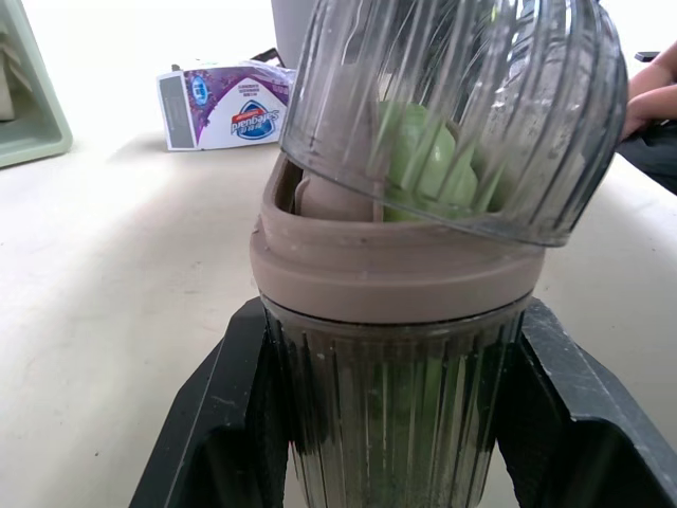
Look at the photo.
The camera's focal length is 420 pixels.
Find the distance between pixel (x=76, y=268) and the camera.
I'd say 198mm.
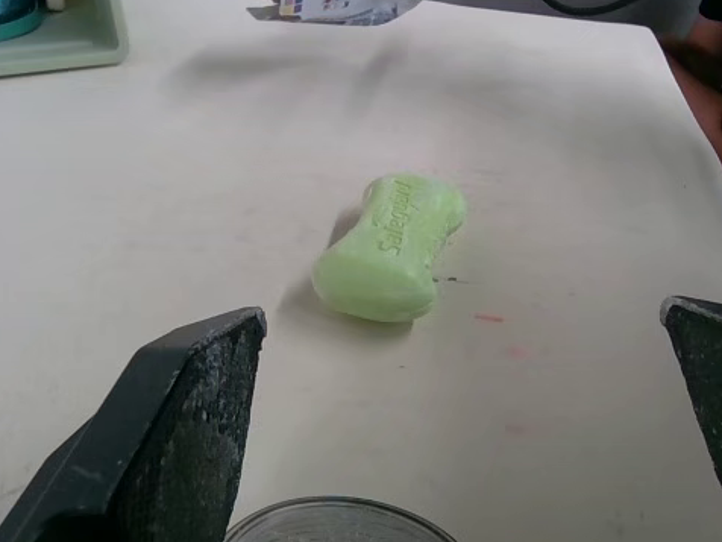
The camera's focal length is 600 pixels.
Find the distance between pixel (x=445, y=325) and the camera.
I'd say 230mm.
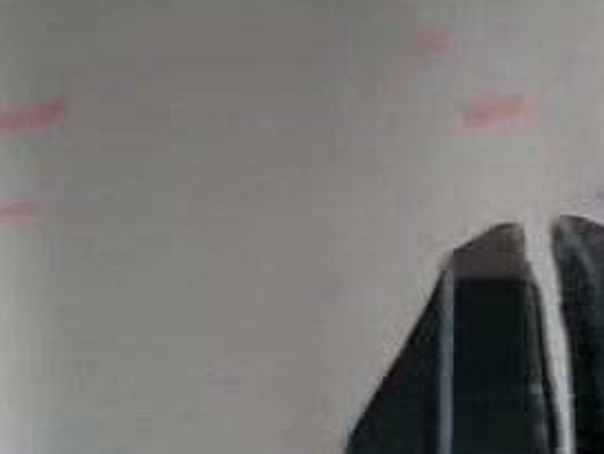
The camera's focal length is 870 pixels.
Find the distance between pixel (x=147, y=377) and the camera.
I'd say 169mm.
